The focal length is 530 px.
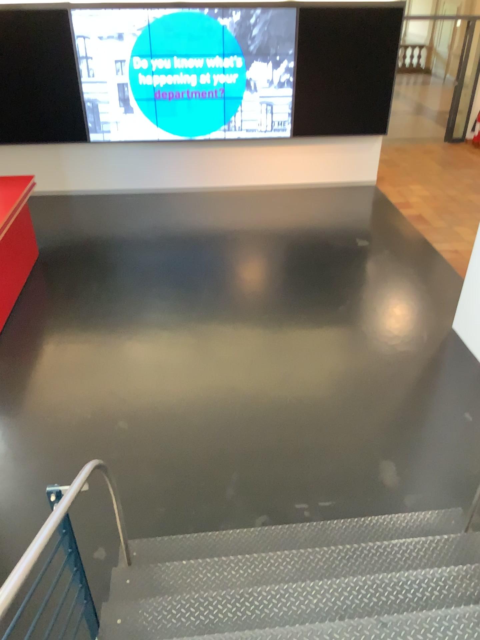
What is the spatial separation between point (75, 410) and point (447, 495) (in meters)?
2.91

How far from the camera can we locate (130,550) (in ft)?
10.4

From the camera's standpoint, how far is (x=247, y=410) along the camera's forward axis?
14.6 ft

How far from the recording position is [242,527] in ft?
11.1

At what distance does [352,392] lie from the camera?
181 inches

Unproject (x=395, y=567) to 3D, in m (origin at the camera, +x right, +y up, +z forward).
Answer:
(0.83, -1.35, 2.82)

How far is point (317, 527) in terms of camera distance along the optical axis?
132 inches

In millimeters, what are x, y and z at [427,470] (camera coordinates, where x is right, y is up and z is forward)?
(1370, -1140, 3865)

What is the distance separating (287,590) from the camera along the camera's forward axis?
2.66 m

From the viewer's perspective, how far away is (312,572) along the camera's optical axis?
9.27 feet

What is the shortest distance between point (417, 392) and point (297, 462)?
1357mm

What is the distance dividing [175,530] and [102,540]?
17.9 inches

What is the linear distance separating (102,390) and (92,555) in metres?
1.65

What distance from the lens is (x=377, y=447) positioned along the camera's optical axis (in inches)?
161

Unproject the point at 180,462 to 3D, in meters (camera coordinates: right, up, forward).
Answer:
(-0.44, -1.11, 3.96)

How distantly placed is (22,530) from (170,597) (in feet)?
4.75

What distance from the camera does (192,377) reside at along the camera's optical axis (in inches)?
189

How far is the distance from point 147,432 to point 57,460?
0.69m
